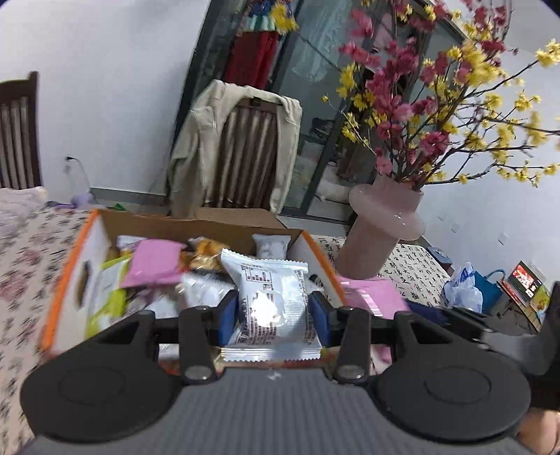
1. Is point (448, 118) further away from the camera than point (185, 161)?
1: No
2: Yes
1: No
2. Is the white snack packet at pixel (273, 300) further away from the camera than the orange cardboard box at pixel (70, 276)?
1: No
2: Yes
1: No
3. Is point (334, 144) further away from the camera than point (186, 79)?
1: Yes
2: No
1: Yes
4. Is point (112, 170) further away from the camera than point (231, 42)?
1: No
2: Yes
2: Yes
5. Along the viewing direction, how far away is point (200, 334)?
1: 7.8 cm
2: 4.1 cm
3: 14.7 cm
1: 7.8 cm
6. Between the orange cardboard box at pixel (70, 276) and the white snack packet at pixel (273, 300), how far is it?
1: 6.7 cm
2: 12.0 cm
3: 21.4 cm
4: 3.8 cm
3: 21.4 cm
